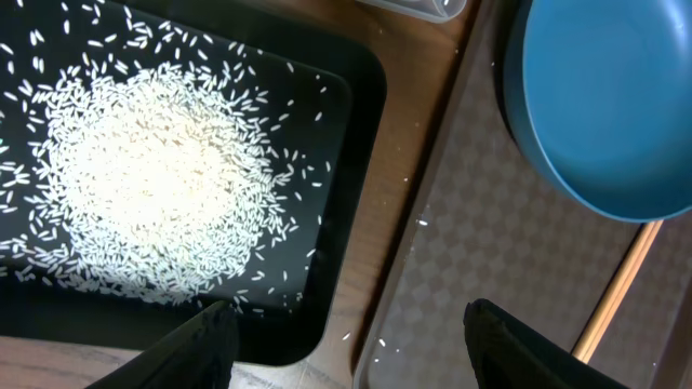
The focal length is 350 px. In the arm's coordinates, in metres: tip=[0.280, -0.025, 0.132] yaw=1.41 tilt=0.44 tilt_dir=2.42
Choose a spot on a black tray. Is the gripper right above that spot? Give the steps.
Black tray: pixel (51, 313)
Spot straight below the gripper: (295, 228)
Error right in the image ~ -0.137 m
Error up in the image ~ -0.042 m
Image right, in the arm's axes = (cos(yaw), sin(yaw)) = (cos(1.41), sin(1.41)) = (0.160, 0.987)
Image up, in the arm's axes = (-sin(yaw), cos(yaw)) = (-0.987, 0.160)
Move = error right * image right + error up * image up = -0.137 * (0.160, 0.987) + (-0.042) * (-0.987, 0.160) = (0.020, -0.142) m
New position = tip + move = (0.280, -0.025) + (0.020, -0.142) = (0.300, -0.167) m
Distance to move = sqrt(0.020**2 + (-0.142)**2) = 0.143 m
Lined up (within 0.02 m)? 0.143 >= 0.02, so no
